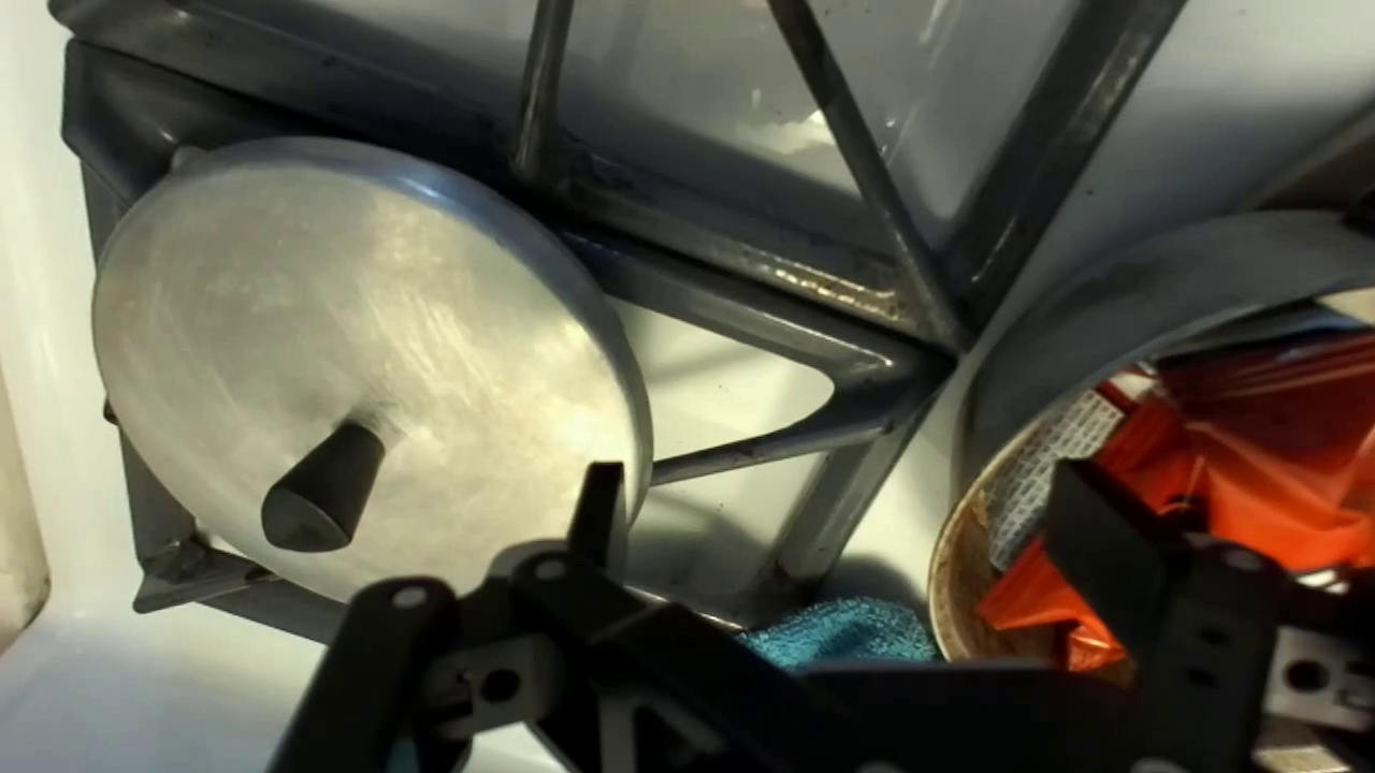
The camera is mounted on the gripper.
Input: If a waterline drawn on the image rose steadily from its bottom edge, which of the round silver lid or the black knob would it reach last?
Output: the round silver lid
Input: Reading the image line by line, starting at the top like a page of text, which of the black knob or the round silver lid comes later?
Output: the black knob
